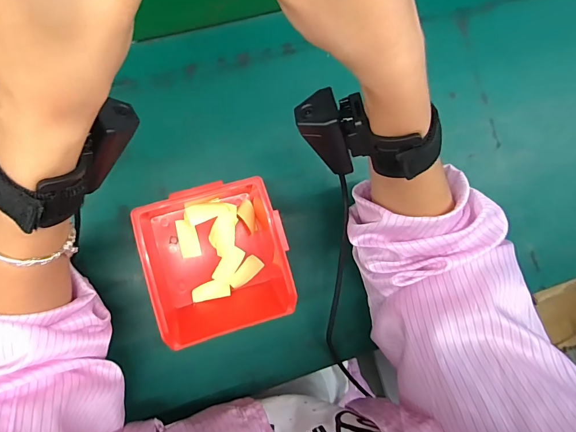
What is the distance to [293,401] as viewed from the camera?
331 mm

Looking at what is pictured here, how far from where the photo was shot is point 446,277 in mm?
308

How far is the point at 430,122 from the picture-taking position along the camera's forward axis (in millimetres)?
232

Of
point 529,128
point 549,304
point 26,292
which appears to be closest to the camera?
point 26,292

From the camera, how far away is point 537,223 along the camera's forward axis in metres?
0.47

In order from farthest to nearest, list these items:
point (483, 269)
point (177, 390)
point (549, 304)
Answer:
point (549, 304) → point (177, 390) → point (483, 269)

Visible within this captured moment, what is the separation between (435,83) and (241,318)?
0.35 metres

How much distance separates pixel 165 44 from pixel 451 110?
33.4cm

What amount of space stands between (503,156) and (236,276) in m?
0.35

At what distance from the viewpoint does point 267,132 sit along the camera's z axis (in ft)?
1.27

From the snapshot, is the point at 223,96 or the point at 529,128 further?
the point at 529,128

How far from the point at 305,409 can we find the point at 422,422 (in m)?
0.10

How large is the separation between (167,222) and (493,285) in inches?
11.56

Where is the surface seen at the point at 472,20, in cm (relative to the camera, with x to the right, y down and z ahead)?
(21.5, -23.1, 45.0)

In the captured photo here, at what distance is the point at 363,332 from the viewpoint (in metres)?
0.39

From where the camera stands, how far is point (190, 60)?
1.236 ft

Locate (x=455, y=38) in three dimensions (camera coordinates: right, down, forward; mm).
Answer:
(195, -210, 449)

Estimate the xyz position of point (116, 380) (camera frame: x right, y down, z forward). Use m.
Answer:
(-0.144, 0.137, 0.281)

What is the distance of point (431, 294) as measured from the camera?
0.30 m

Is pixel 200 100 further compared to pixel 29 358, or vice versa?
pixel 200 100

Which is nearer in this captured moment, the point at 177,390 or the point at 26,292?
the point at 26,292

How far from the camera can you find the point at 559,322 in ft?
2.55

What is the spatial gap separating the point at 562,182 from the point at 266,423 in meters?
0.47
